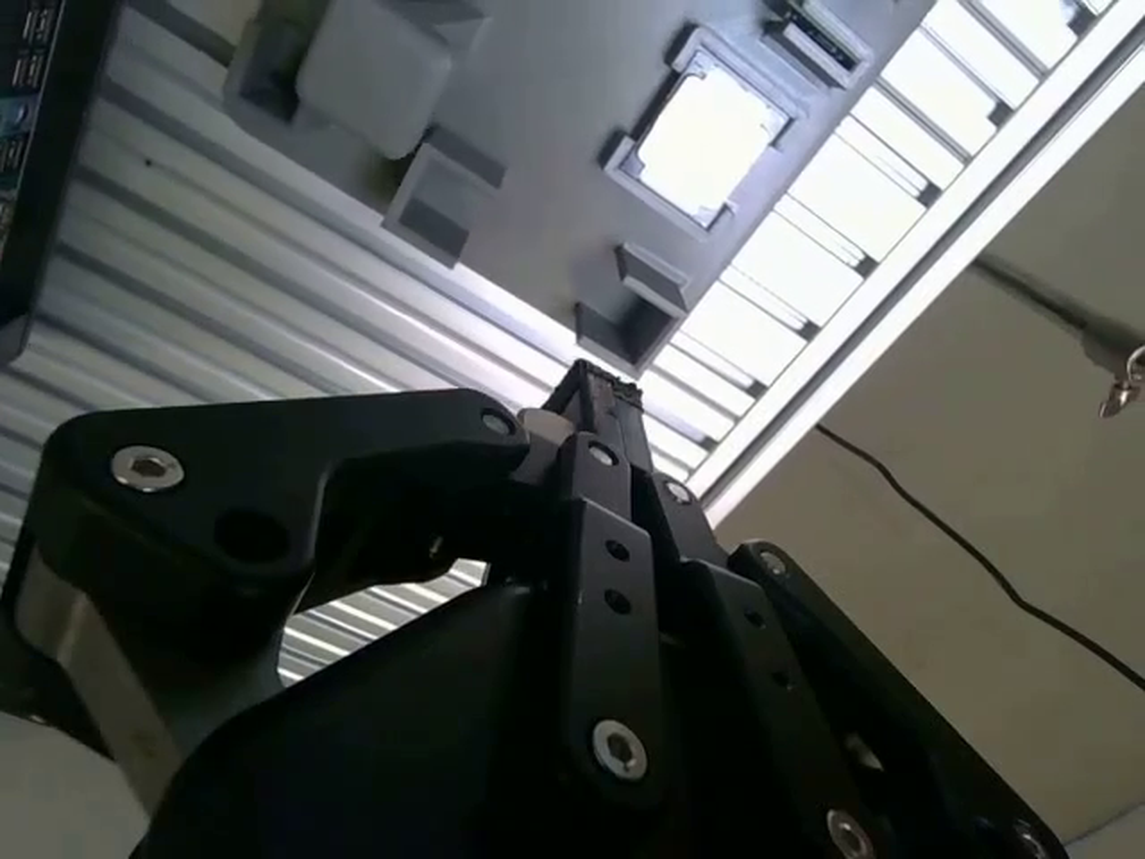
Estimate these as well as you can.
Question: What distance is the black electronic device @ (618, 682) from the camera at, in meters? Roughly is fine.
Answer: Estimated at 0.07 meters.

